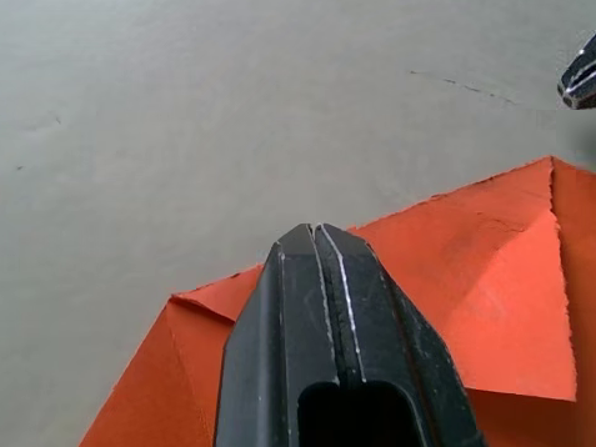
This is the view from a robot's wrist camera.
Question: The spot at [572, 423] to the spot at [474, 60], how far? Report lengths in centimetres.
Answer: 10.2 cm

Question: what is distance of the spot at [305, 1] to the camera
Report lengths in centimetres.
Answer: 15.3 cm from the camera.

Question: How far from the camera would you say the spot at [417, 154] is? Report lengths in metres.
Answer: About 0.124 m from the camera.

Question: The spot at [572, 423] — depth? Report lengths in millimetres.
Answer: Close to 85 mm.

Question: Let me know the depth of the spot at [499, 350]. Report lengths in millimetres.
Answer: About 90 mm from the camera.

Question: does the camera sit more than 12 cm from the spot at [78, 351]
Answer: no

